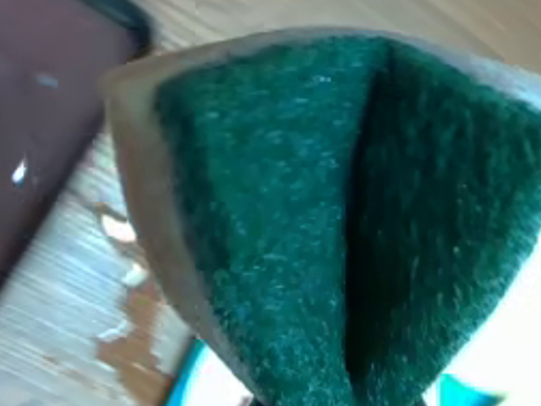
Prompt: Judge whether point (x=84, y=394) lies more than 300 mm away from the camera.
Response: yes

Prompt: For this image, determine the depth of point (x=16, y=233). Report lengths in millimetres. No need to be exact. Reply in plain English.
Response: About 437 mm from the camera.

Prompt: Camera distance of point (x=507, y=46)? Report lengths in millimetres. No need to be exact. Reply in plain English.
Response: Somewhere near 548 mm.

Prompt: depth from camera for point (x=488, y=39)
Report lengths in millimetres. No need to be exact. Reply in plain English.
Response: 542 mm, roughly.

